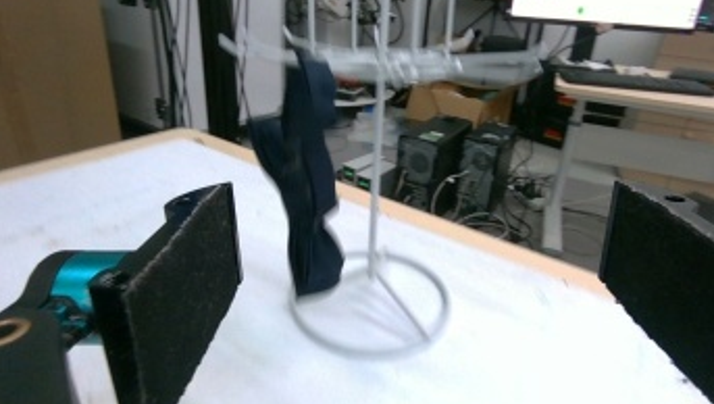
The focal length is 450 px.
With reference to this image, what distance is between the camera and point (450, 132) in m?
1.791

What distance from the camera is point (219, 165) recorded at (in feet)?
2.094

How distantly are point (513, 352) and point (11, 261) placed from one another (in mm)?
445

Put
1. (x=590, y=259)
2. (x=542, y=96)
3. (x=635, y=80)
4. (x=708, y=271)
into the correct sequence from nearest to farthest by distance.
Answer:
1. (x=708, y=271)
2. (x=635, y=80)
3. (x=590, y=259)
4. (x=542, y=96)

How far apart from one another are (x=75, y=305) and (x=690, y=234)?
10.1 cm

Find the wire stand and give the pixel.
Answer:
[369, 307]

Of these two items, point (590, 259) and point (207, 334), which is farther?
point (590, 259)

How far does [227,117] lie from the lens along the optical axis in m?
1.553

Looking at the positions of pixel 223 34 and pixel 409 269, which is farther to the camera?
pixel 223 34

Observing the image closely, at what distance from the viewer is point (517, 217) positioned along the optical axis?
78.06 inches

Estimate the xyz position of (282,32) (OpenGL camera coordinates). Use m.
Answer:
(-0.454, 1.034, -2.737)

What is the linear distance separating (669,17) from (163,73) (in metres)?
2.185

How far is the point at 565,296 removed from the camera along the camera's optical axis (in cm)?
41.0

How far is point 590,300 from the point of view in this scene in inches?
15.95

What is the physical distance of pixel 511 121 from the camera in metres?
2.835

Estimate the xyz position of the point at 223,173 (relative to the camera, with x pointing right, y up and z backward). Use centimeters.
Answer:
(-17.9, 3.8, -61.6)

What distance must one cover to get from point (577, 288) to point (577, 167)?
89.89 inches

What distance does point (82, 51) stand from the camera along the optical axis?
6.306 feet
